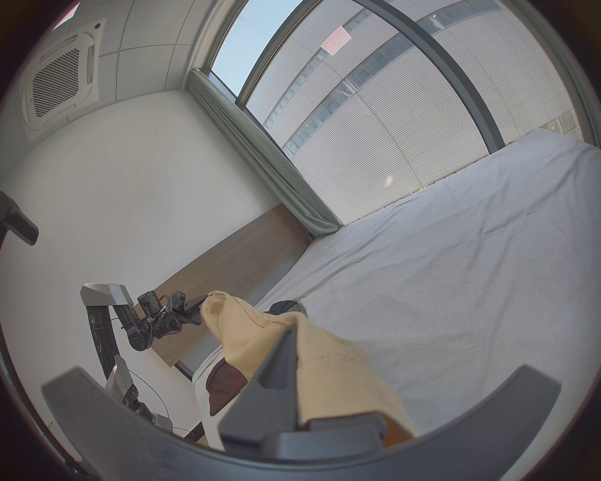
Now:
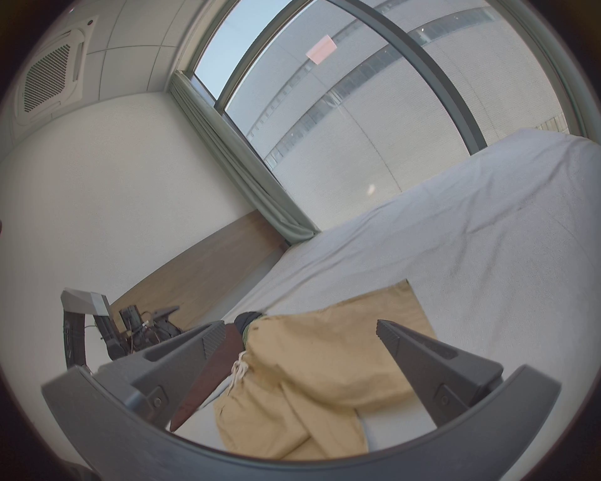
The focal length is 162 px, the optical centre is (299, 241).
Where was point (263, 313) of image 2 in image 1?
[298, 302]
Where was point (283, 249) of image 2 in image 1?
[307, 242]
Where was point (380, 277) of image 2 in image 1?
[407, 270]
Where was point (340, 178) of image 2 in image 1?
[363, 173]
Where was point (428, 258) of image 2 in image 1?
[448, 254]
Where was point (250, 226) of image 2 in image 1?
[276, 220]
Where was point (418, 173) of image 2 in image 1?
[439, 169]
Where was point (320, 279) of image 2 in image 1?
[350, 271]
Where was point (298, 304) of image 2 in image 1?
[331, 293]
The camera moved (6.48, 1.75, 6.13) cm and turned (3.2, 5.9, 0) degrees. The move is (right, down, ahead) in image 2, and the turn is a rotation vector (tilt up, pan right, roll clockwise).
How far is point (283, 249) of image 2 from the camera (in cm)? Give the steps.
In image 1: (307, 242)
Lens distortion: small
Without the rotation = (307, 242) rotated by (-3.2, -5.9, 0) degrees = (290, 251)
Shift in x = 290 - 283 = 7 px, too small to triangulate
Depth by eye ≈ 146.9 cm
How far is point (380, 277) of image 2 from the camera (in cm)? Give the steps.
In image 1: (407, 270)
Lens distortion: too large to triangulate
Depth by eye ≈ 38.1 cm
